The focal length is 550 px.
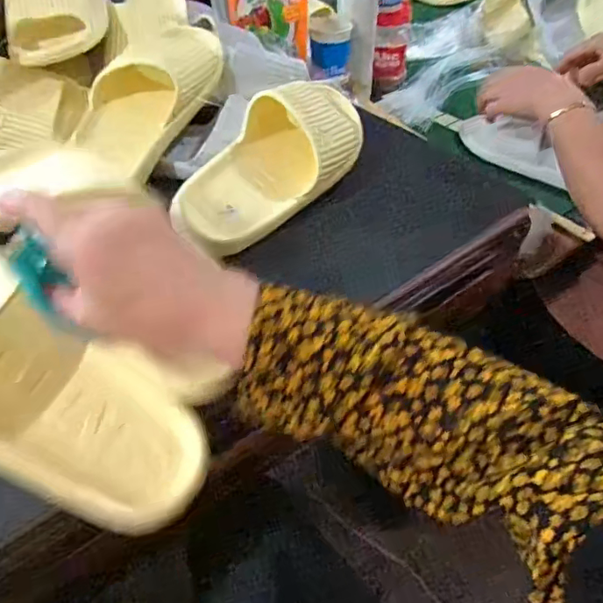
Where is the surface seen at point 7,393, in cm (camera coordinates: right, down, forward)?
(-17.6, 5.5, 32.8)

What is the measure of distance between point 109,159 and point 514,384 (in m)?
0.457

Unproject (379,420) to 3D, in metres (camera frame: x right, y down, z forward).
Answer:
(0.044, 0.067, 0.312)

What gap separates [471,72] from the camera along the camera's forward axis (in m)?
1.042

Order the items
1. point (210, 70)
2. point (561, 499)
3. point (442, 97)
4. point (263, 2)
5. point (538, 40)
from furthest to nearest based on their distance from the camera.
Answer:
point (538, 40) > point (442, 97) > point (263, 2) > point (210, 70) > point (561, 499)

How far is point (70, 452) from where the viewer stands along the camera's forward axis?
0.324 m

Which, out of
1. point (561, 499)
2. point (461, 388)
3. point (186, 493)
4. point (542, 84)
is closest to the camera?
point (561, 499)

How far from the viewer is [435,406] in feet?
0.980

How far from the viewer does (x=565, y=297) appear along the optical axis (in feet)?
2.819

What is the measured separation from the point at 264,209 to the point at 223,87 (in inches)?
7.72

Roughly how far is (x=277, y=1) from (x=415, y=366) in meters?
0.728

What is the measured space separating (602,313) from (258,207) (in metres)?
0.597

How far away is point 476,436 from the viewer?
28.9 centimetres

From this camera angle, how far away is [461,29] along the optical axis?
121.4 centimetres

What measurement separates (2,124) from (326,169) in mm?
348

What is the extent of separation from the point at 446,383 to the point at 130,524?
0.654ft

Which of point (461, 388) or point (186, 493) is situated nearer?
point (461, 388)

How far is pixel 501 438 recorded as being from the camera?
11.59 inches

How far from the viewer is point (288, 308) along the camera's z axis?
1.023 feet

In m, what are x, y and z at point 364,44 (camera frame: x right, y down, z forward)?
(0.106, -0.433, 0.925)

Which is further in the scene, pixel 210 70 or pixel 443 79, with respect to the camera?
pixel 443 79

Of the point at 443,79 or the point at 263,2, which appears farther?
the point at 443,79

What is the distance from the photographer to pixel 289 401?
12.47 inches
